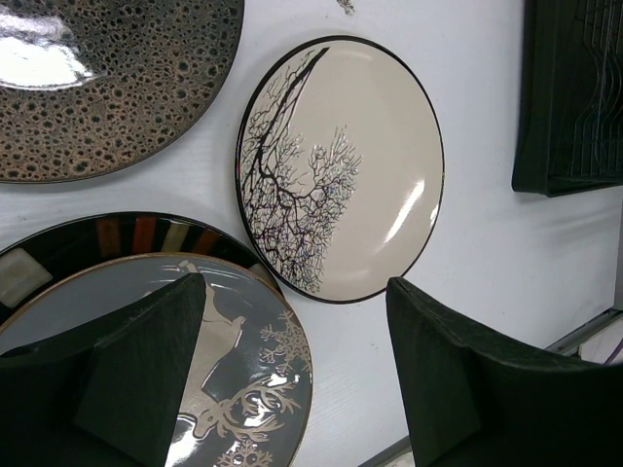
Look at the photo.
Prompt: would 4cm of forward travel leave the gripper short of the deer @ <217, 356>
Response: no

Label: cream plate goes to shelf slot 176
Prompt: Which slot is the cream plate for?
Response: Shelf slot 176

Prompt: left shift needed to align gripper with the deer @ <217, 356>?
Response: yes

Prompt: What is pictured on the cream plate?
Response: It shows a dark, bare tree with many fine branches.

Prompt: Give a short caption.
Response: Decorated plates on a white surface

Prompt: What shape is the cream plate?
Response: Round

